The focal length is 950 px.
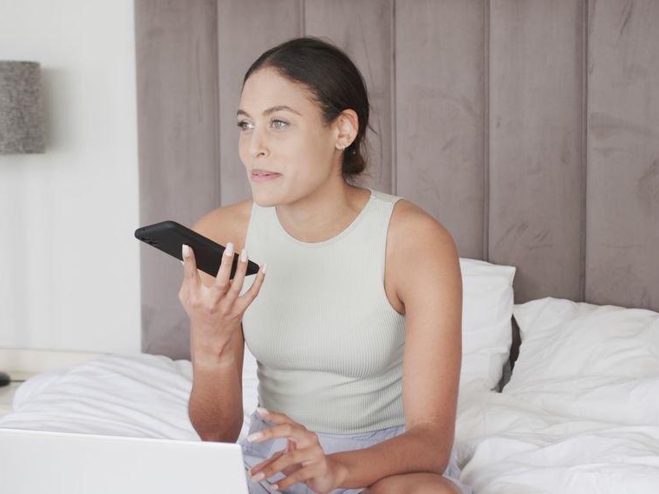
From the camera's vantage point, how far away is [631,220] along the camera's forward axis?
7.28 feet

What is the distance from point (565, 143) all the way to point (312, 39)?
1046 mm

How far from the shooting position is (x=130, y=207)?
2768 millimetres

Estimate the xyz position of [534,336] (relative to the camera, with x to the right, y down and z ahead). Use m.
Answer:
(0.47, 0.21, 2.18)

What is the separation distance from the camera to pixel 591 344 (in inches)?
80.2

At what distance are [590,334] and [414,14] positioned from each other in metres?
0.91

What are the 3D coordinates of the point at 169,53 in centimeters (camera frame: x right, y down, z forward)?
(-43, -52, 258)

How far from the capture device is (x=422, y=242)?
136 centimetres

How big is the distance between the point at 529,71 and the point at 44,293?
5.16 ft

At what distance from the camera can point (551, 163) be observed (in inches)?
89.5

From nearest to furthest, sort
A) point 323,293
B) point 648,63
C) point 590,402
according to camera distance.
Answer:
point 323,293 < point 590,402 < point 648,63

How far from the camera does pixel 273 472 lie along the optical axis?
1067 millimetres

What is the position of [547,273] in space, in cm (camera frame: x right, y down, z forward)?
(53, 6, 230)

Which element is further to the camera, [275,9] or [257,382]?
[275,9]

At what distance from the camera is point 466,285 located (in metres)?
2.23

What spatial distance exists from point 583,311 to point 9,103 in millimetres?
1564

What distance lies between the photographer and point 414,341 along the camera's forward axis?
1299 millimetres

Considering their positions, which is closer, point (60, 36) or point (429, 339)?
point (429, 339)

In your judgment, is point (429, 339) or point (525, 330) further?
point (525, 330)

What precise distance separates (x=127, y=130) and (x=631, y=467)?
5.92 feet

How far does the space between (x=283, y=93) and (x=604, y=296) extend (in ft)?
3.98

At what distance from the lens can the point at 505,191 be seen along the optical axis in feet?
7.60

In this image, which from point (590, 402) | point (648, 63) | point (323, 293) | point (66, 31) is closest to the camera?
point (323, 293)
